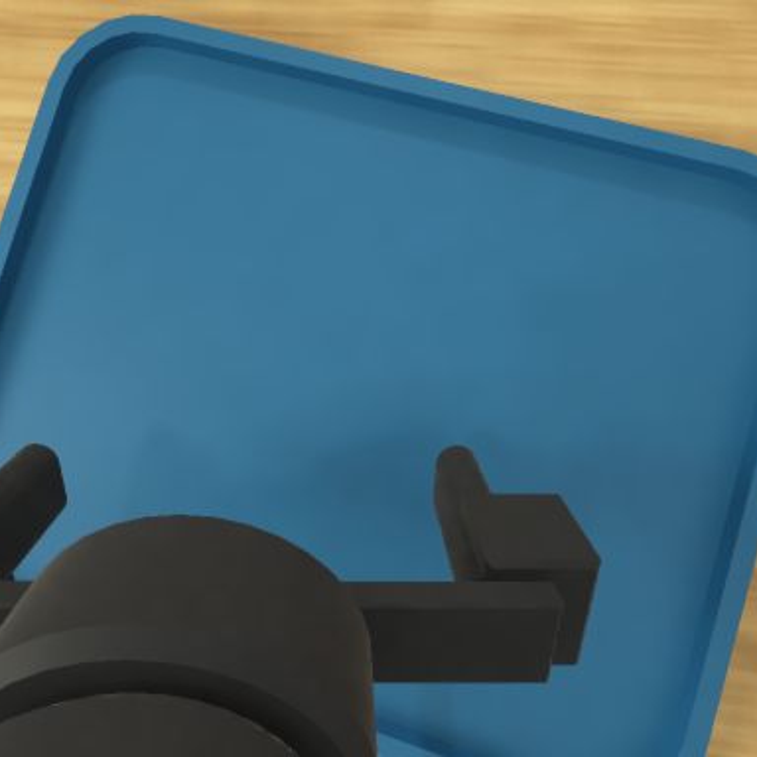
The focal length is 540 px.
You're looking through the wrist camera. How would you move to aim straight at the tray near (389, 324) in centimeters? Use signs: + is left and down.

(-3.9, -2.7)

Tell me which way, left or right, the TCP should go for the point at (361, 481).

right

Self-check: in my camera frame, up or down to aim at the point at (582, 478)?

down

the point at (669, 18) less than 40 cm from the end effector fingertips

Yes

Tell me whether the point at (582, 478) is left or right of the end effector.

right

